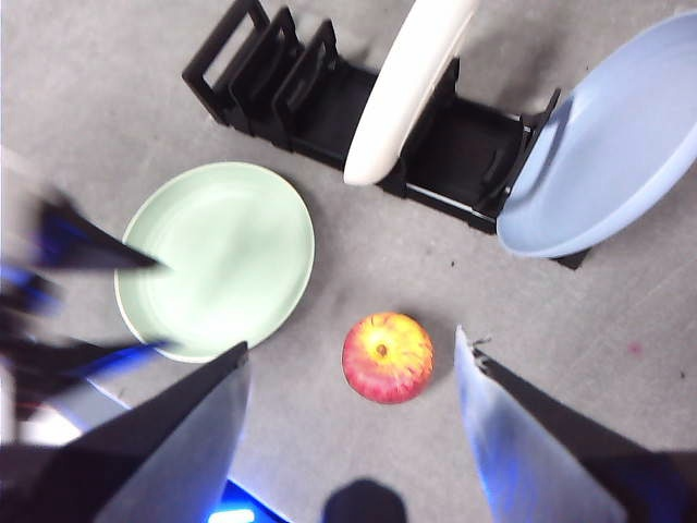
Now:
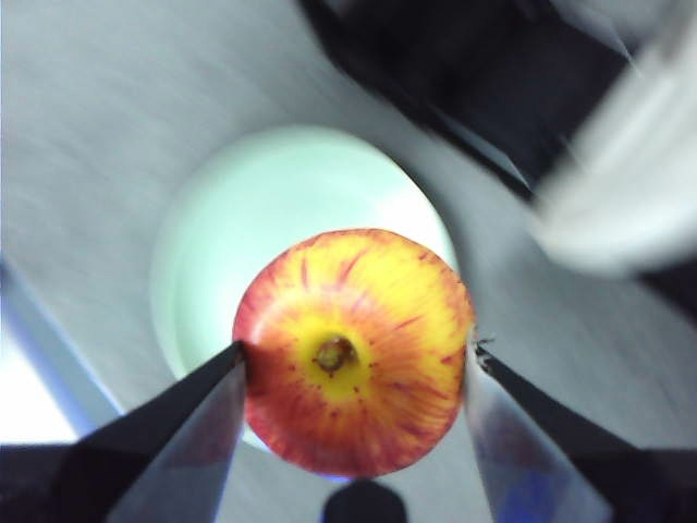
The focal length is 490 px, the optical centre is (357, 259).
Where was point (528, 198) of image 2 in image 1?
hidden
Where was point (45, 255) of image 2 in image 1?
hidden
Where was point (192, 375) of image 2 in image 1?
on the gripper
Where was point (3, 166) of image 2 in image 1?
out of view
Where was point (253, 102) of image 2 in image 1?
[174, 160]
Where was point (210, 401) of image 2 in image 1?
on the gripper
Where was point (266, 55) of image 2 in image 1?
[178, 129]
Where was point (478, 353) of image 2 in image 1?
on the gripper
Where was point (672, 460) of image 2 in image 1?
on the gripper
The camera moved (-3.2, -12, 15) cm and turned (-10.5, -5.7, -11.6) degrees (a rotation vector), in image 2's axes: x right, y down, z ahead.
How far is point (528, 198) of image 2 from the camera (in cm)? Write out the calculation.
Match in image 1: hidden, so can't triangulate
Depth by eye ~ 31.2 cm
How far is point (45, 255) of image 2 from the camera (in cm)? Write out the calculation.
Match in image 1: hidden, so can't triangulate
Depth by eye ~ 39.6 cm
